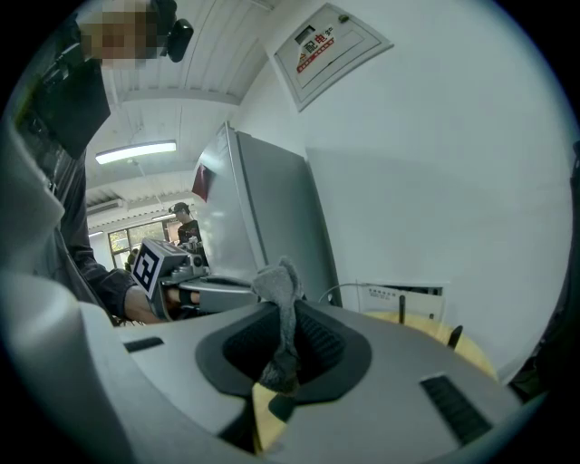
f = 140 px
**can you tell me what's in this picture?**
A fisheye view from a gripper holding a limp grey cloth, with a tall grey cabinet or fridge, a white wall with a panel, and people in the room behind.

**What's the camera depth reading for the spot at pixel (277, 305)?**
The spot at pixel (277, 305) sits about 0.095m away.

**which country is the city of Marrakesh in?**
Morocco

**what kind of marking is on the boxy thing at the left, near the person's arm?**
It has a black and white square marker pattern, like a fiducial tag.

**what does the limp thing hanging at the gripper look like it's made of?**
Soft fabric, like cloth

**Camera distance of the spot at pixel (203, 226)?**
The spot at pixel (203, 226) sits about 0.671m away.

**What's the depth of the grey cloth at (282, 281) in this frame?**
Close to 0.105m.

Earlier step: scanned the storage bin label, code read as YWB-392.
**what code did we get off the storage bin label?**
The bin label code was YWB-392.

**is the spot at pixel (406, 309) closer than 0.79m to the camera
Reply YES or NO.**
YES

